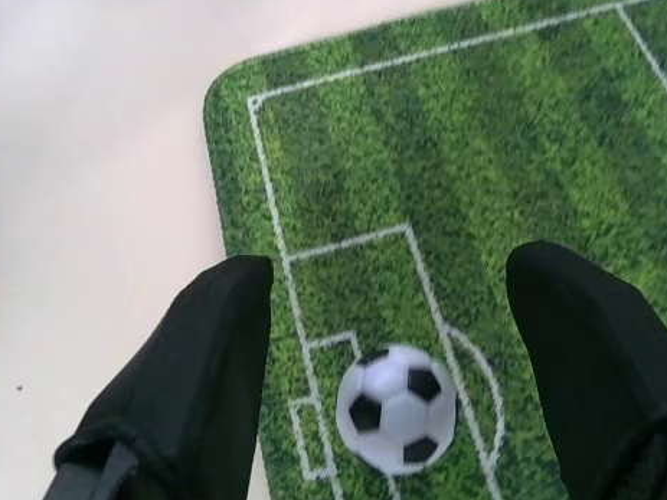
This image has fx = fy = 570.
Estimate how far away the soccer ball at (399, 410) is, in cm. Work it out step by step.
Actual size: about 2.5 cm
Endpoints: (342, 437), (452, 387)
Size in pixels = sqrt((452 - 342)^2 + (437 - 387)^2) = 121 px
Distance = focal length * actual size / size in pixels = 570 * 2.5 / 121 = 11.8 cm
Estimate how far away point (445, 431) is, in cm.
11.6
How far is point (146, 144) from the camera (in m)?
0.169
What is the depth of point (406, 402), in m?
0.113
